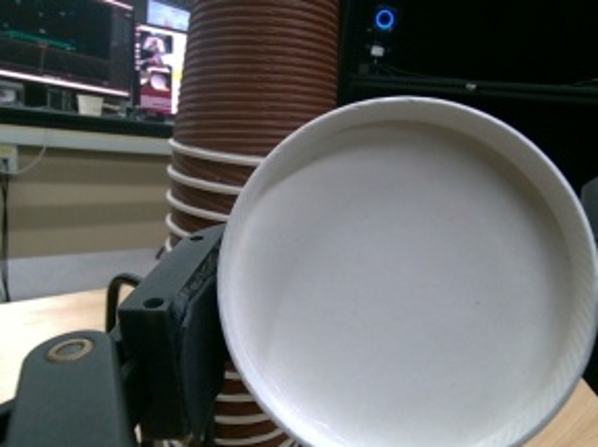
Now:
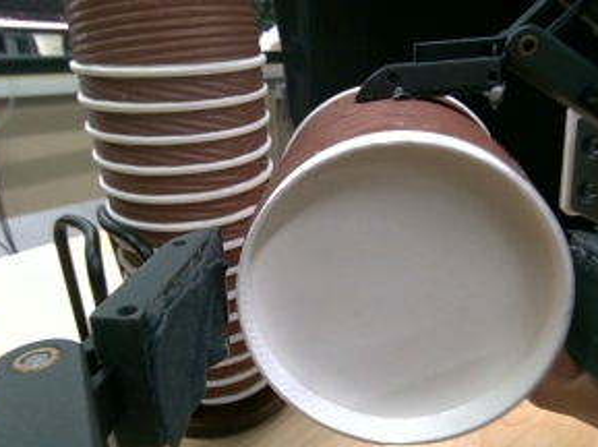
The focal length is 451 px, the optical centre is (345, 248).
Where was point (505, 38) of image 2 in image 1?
moved
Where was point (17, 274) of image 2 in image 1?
[32, 319]
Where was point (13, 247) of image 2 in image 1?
[6, 287]
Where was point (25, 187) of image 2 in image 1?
[35, 231]
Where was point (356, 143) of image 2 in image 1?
moved
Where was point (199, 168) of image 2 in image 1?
hidden
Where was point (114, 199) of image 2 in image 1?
hidden
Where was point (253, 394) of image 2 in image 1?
out of view
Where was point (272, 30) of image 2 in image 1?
hidden
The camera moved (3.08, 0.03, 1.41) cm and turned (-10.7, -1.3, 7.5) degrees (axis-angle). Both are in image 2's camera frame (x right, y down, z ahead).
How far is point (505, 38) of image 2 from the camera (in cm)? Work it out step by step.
Match in image 1: it moved, so can't triangulate
Estimated depth ≈ 12.4 cm
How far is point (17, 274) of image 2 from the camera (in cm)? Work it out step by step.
Match in image 1: (32, 319)
Lens distortion: small
Without the rotation = (32, 319) rotated by (10.7, 1.3, -7.5) degrees = (59, 272)
Disparity in x = 59 - 17 = 42 px
Pixels from centre = 59 - 345 = -286 px
Depth = (focal length · move right - pixels from centre · move ahead) / disparity = (451 · 3.08 - (-286) · 1.41) / 42 = (1389.08 - (-403.26)) / 42 = 1792.34 / 42 = 42.7 cm
